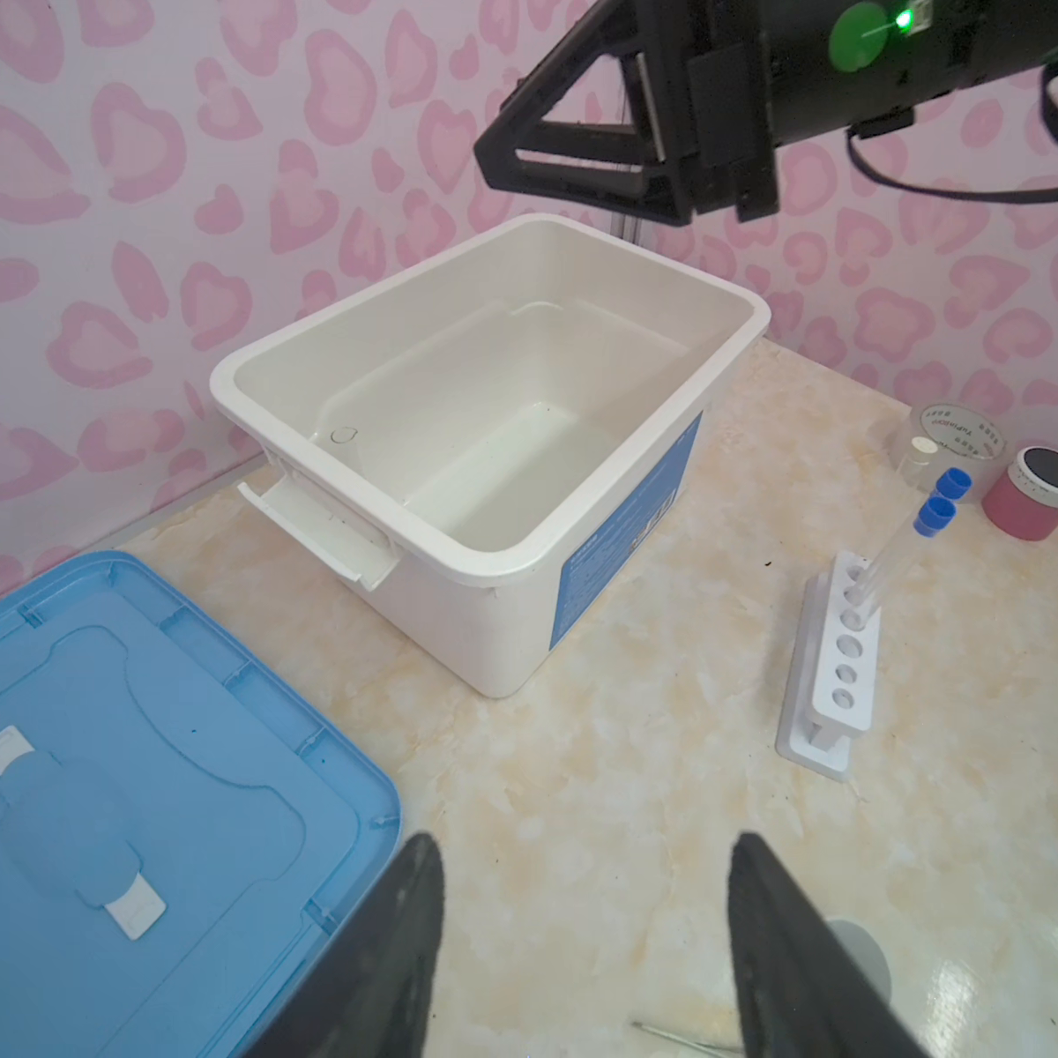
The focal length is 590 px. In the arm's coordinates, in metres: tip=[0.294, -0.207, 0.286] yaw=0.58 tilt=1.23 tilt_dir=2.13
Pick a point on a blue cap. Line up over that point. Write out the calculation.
Blue cap: pixel (940, 509)
Going straight down, the gripper lands at: (536, 1050)
Error right in the image ≈ 0.214 m
Error up in the image ≈ 0.204 m
Image right, in the arm's axes = (cos(yaw), sin(yaw)) = (cos(0.58), sin(0.58)) = (0.836, 0.548)
Image up, in the arm's axes = (-sin(yaw), cos(yaw)) = (-0.548, 0.836)
Move = error right × image right + error up × image up = 0.214 × (0.836, 0.548) + 0.204 × (-0.548, 0.836) = (0.067, 0.288) m
Goal = tip + move = (0.294, -0.207) + (0.067, 0.288) = (0.361, 0.081) m
Length of the move = √(0.067² + 0.288²) = 0.296 m
Lined up to begin with (within 0.02 m)? 0.296 ≥ 0.02, so no
